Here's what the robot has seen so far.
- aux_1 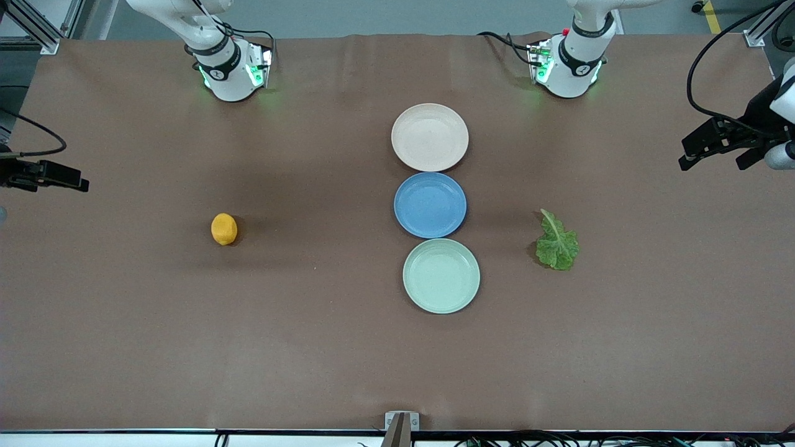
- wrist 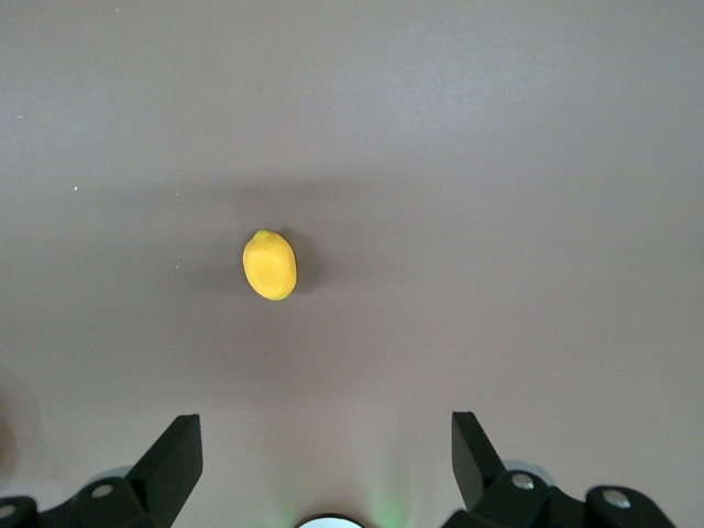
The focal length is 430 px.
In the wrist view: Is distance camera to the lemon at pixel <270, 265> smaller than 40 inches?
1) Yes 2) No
1

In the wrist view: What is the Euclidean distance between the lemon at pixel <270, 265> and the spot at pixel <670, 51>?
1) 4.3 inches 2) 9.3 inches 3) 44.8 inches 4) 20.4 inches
4

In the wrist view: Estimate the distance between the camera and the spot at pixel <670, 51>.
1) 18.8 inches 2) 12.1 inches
1

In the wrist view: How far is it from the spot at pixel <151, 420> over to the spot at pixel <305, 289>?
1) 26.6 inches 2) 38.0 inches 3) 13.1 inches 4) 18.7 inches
3

